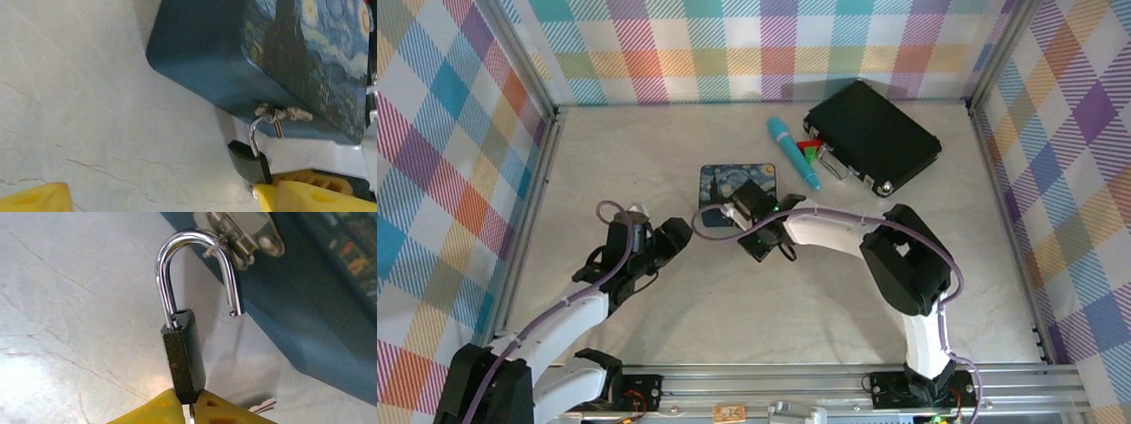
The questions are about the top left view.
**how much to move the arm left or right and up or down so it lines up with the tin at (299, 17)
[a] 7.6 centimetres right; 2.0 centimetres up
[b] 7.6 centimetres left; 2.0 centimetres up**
[a]

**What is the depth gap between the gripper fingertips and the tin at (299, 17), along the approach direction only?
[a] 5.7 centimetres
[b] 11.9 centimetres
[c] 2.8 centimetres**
[b]

